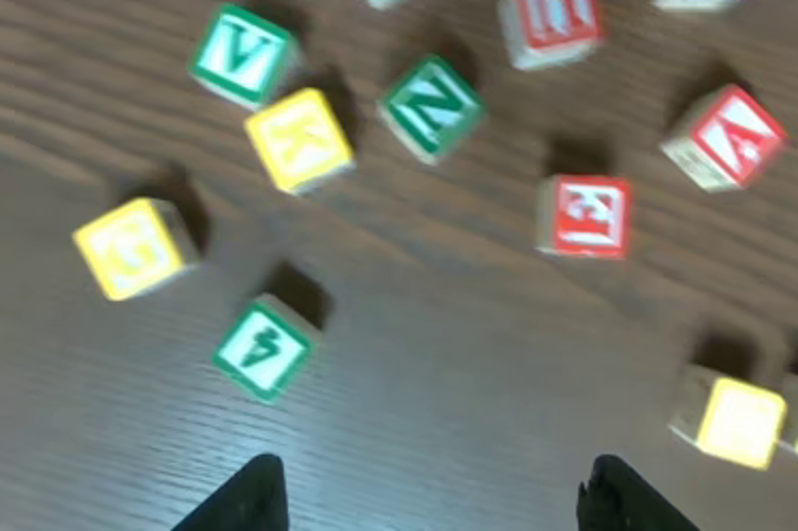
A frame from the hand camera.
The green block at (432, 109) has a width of 3.3 cm.
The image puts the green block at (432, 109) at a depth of 26.5 cm.
